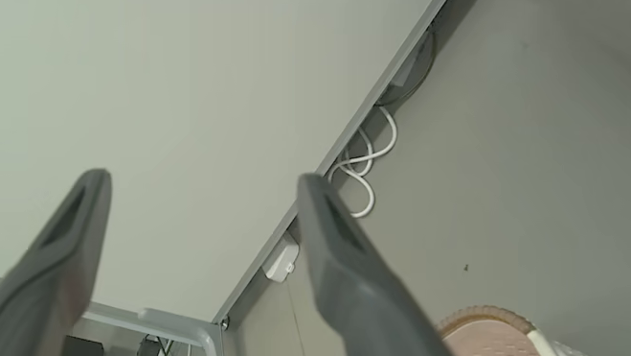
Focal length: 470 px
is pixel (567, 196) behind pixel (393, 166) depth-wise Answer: No
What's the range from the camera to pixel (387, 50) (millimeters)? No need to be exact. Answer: 792 millimetres
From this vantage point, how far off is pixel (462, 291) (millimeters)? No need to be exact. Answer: 657 millimetres
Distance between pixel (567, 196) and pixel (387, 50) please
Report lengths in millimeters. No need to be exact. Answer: 344 millimetres
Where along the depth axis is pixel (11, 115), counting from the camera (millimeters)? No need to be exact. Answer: 662 millimetres
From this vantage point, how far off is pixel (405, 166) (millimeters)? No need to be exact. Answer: 821 millimetres
